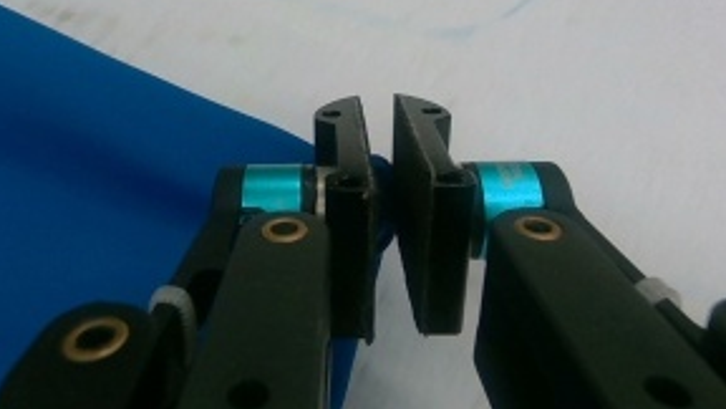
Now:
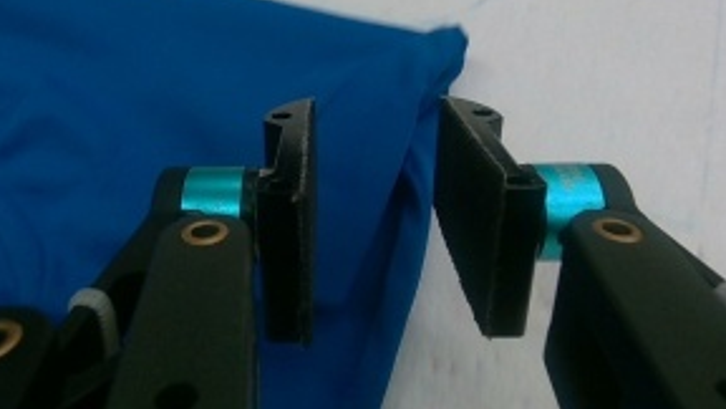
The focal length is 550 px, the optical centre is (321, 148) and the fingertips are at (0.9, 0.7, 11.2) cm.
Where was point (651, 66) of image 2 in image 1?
[708, 95]
